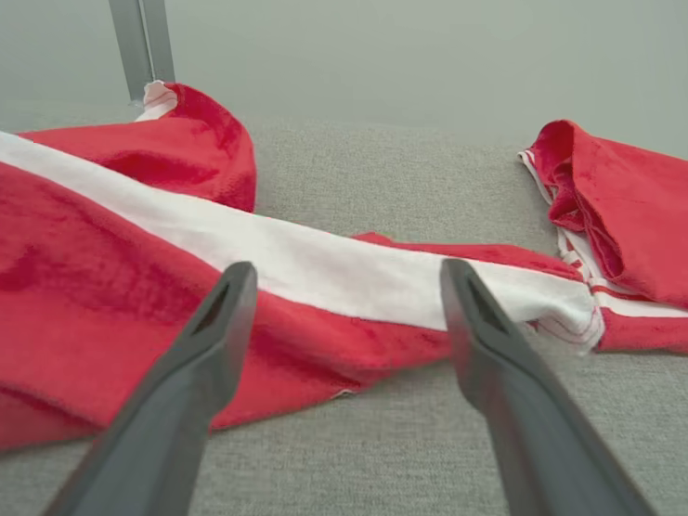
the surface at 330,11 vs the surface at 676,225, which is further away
The surface at 330,11
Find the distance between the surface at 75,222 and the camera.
Approximately 166 millimetres
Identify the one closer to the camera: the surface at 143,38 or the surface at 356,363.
The surface at 356,363
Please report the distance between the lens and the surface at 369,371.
Approximately 180 millimetres
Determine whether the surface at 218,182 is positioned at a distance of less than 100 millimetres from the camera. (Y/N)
N
